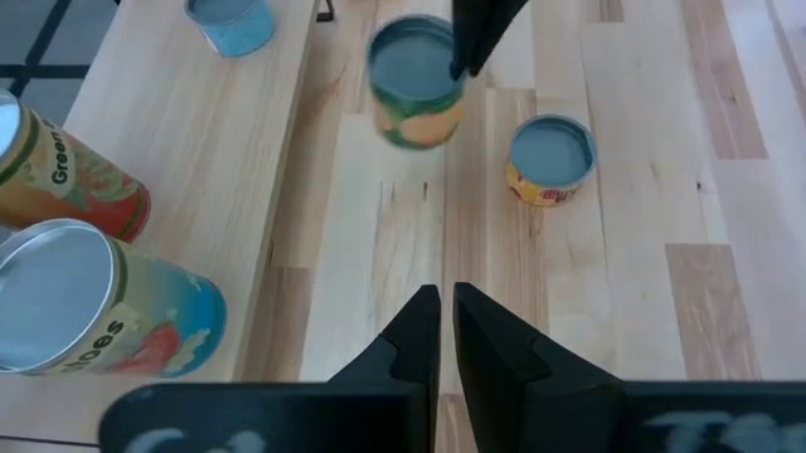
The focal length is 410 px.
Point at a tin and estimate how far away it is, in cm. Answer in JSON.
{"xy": [107, 312], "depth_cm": 17.5}
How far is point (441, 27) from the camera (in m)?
0.249
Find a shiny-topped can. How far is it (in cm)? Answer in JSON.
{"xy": [552, 152], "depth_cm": 31.2}
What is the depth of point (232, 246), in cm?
28.6
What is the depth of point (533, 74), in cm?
37.7
